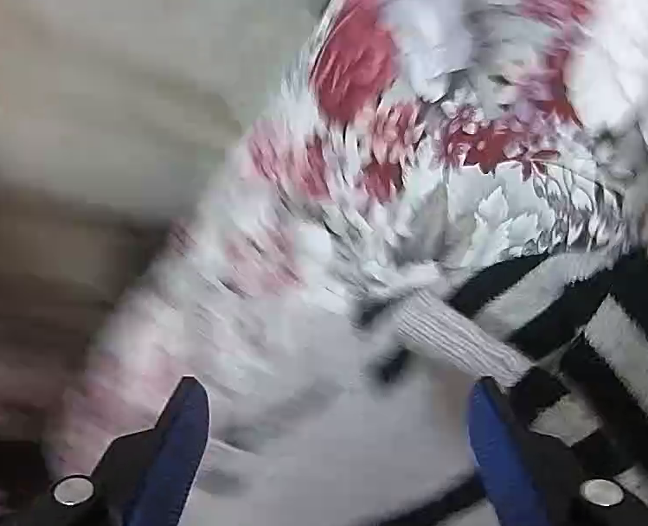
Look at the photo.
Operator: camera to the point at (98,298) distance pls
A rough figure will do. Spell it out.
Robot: one hundred thirteen centimetres
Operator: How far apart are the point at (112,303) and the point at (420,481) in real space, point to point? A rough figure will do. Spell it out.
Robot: one hundred eight centimetres
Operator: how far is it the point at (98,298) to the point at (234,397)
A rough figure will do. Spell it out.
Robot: ninety-two centimetres
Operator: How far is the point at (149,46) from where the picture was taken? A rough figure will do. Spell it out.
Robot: seventy-three centimetres
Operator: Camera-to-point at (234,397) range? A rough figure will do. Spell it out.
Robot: thirty-three centimetres
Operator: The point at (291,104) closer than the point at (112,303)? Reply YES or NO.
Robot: YES
